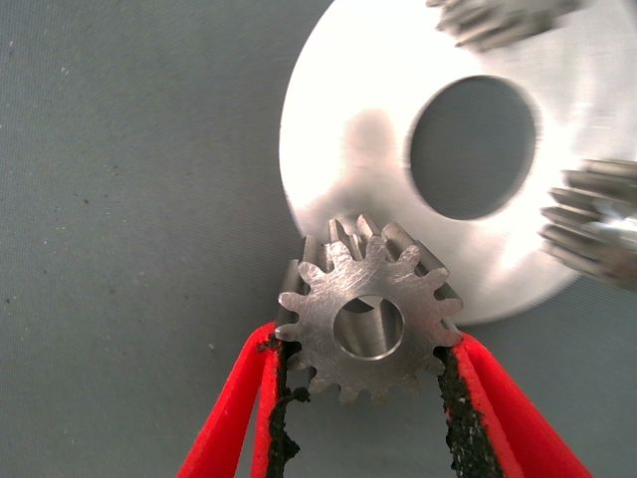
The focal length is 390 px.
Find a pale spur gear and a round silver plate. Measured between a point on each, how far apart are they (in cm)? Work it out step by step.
Pale spur gear: at (483, 24), depth ≈ 11.6 cm
Round silver plate: at (374, 62), depth ≈ 13.3 cm
Gap in the image plane ≈ 3.1 cm
Depth gap = 13.3 - 11.6 = 1.7 cm
Straight-line distance = √(gap in the image plane² + depth gap²) = √(3.1² + 1.7²) = 3.5 cm
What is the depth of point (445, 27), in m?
0.13
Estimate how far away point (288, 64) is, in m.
0.14
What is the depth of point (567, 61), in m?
0.14
